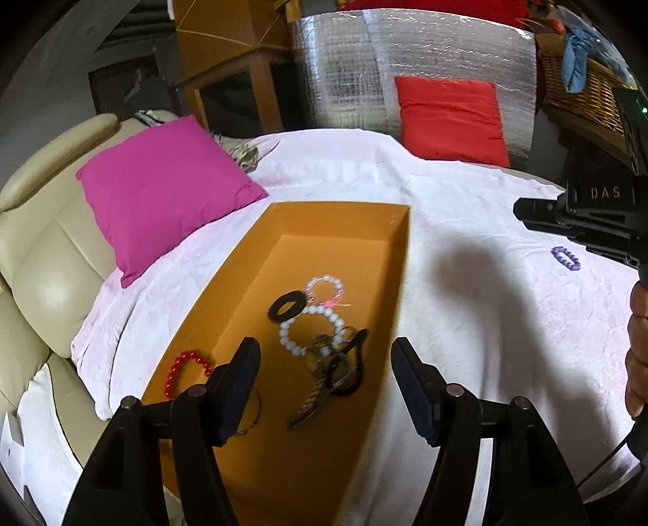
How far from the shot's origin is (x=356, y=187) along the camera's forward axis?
0.51m

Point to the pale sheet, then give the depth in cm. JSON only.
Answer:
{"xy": [466, 202], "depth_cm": 40.0}

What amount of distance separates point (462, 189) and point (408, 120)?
1.508 ft

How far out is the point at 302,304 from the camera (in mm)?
273

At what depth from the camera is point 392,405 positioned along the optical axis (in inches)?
7.64

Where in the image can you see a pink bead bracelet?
(324, 286)

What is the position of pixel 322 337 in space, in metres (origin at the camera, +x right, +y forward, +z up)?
(-0.001, 0.245, -0.059)

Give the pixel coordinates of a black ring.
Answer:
(286, 306)

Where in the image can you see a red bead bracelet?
[184,372]

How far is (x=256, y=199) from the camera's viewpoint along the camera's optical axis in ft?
1.80

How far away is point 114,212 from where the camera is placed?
1.223 ft

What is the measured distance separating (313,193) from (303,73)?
737mm

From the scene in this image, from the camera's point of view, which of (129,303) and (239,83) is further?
(239,83)

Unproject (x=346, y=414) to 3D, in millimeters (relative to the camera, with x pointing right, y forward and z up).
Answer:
(20, 192, -119)

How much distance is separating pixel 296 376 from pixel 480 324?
201mm

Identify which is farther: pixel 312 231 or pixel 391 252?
pixel 312 231

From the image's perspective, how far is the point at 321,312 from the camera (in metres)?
0.27

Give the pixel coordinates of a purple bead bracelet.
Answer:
[566, 258]

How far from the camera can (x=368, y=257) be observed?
32.1cm

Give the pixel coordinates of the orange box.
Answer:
[399, 259]

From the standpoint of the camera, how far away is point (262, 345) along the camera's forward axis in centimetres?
25.6

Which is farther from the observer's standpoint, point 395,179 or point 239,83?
point 239,83

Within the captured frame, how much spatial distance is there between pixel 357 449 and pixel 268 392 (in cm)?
10.0
